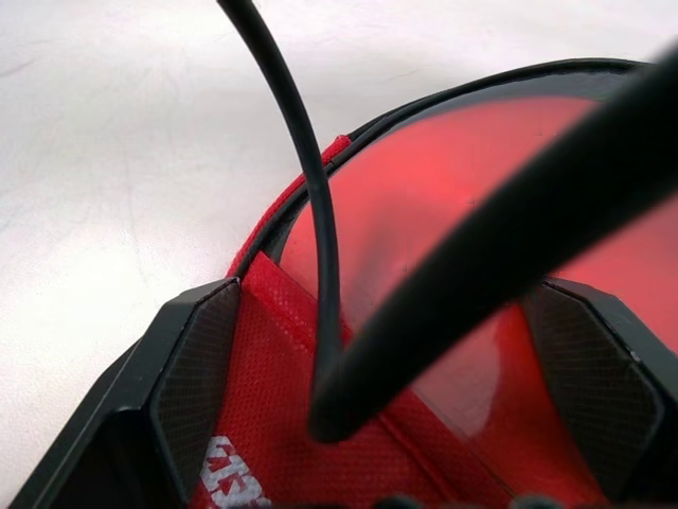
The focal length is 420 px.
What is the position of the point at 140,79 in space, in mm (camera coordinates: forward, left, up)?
(183, 85, 77)

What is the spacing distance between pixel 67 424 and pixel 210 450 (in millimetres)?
28

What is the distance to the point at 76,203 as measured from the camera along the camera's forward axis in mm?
143

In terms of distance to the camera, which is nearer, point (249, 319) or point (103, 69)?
point (249, 319)

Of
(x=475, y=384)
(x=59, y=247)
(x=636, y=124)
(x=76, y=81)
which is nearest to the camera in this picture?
(x=636, y=124)

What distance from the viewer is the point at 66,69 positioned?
0.19m

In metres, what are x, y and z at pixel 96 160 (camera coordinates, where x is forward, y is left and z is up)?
(0.155, 0.088, 0.035)

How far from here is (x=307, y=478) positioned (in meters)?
0.08

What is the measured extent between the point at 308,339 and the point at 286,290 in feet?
0.04

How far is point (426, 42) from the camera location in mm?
197

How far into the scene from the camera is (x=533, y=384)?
3.56 inches

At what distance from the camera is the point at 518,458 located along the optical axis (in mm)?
83

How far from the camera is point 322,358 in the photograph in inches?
3.53

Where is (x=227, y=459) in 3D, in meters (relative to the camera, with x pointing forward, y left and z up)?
(0.079, 0.020, -0.039)

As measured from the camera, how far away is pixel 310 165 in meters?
0.10

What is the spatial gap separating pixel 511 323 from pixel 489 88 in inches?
3.88

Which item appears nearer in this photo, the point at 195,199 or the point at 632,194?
the point at 632,194

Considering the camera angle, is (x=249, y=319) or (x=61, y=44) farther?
(x=61, y=44)

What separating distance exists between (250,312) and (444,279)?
4.5 cm

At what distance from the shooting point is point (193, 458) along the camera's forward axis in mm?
70

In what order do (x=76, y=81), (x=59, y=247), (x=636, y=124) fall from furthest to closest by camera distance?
(x=76, y=81), (x=59, y=247), (x=636, y=124)

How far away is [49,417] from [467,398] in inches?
3.82
